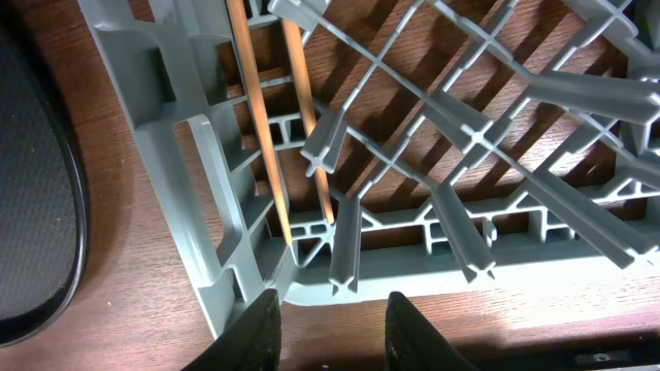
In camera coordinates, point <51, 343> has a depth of 12 in.
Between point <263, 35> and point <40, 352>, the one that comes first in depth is point <263, 35>.
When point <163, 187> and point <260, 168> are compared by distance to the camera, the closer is point <163, 187>.
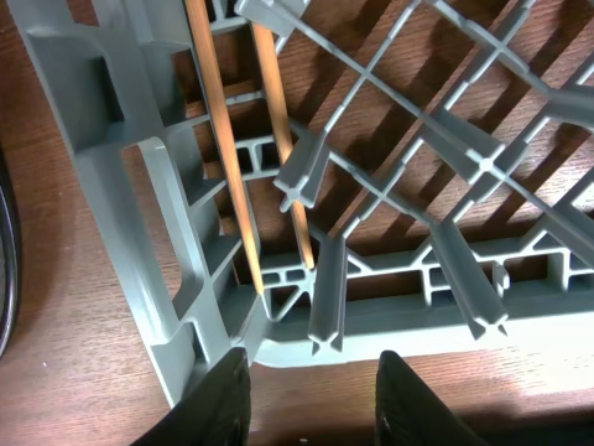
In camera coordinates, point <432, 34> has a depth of 7 in.
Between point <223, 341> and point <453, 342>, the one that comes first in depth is point <223, 341>.
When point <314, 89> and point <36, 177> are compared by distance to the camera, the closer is point <314, 89>.
